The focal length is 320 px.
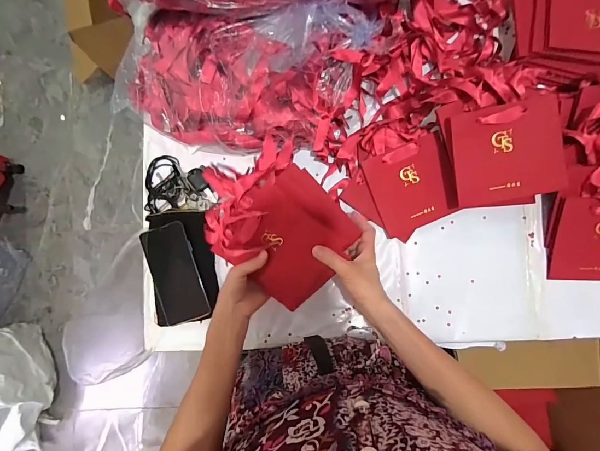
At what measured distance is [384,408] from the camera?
0.284m

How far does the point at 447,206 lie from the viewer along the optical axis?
0.539 meters

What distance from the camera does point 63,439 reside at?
1.372 metres

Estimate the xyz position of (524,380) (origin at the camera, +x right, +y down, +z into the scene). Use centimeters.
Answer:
(58.4, 40.2, 82.5)

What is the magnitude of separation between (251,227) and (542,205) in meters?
0.493

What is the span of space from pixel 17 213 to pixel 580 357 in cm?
205.9

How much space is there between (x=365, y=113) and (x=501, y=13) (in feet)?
0.953

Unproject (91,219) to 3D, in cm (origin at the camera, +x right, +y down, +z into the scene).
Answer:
(-94.6, -2.8, 143.6)

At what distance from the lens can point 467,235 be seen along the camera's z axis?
1.814 feet

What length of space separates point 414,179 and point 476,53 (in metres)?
0.255

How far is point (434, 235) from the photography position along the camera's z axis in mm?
552

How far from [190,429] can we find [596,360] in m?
0.884

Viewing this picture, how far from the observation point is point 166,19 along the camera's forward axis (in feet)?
1.771

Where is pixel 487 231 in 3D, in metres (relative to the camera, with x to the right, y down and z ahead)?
(0.326, 0.011, 0.551)

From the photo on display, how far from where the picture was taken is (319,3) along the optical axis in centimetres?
50.2

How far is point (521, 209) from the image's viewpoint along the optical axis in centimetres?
54.8

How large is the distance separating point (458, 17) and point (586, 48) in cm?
20.5

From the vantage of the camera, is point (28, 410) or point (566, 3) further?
point (28, 410)

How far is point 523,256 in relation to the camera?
54.5 cm

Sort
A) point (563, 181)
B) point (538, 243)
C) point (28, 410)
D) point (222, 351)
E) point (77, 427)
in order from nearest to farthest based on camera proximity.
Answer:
point (222, 351) → point (563, 181) → point (538, 243) → point (28, 410) → point (77, 427)

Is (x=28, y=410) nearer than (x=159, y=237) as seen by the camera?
No

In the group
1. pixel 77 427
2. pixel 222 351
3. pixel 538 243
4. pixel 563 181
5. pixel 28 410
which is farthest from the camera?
pixel 77 427
